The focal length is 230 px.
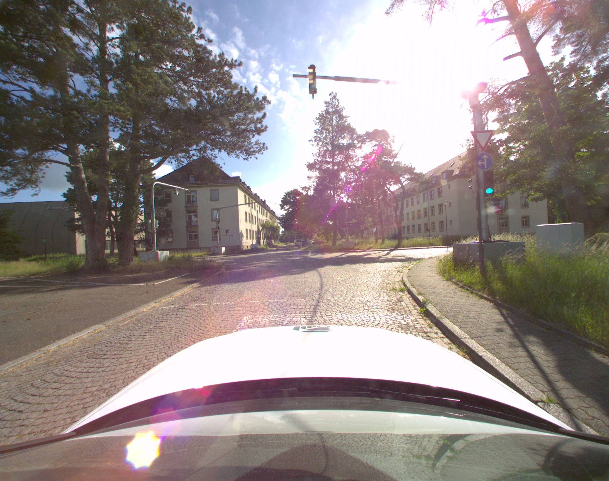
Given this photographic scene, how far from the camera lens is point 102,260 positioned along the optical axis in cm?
1298

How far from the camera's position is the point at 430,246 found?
1098 inches

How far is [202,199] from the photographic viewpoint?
40.4m

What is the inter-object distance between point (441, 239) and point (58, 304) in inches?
1318

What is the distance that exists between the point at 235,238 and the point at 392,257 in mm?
30367

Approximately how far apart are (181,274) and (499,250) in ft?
43.0

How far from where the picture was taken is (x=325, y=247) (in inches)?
1277

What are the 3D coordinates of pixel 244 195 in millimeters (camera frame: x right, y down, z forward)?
(-12869, -8737, 45998)

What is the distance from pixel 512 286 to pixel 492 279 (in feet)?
2.47

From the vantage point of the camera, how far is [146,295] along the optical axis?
278 inches

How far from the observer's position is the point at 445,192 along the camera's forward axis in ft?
150

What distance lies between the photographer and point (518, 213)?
41.9 metres

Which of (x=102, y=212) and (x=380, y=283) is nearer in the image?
(x=380, y=283)

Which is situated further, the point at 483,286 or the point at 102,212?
the point at 102,212

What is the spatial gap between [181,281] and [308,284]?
5.60m

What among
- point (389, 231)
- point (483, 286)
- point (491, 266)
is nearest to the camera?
point (483, 286)

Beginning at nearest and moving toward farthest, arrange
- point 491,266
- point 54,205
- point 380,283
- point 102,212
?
point 491,266
point 380,283
point 102,212
point 54,205

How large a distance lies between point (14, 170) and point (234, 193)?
32.2 metres

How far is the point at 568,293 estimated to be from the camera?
356 cm

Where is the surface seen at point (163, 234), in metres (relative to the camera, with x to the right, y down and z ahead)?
(-22.35, -0.79, 35.08)

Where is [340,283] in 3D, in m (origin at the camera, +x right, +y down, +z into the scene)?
(1.08, 1.48, 7.75)

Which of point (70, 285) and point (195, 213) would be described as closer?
point (70, 285)

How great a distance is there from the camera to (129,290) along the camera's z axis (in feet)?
25.9
